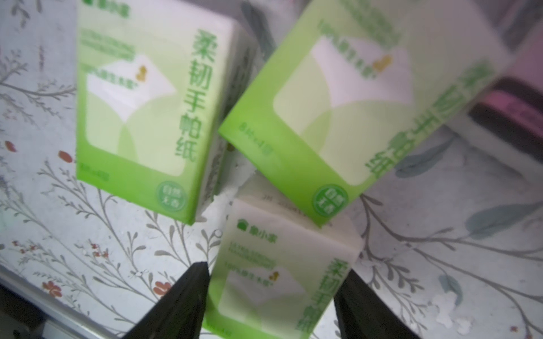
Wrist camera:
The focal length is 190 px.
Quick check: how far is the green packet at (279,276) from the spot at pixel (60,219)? 147 mm.
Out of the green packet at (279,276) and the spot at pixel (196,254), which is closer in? The green packet at (279,276).
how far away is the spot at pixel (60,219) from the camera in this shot 123 mm.
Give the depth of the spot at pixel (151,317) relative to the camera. 63 mm.
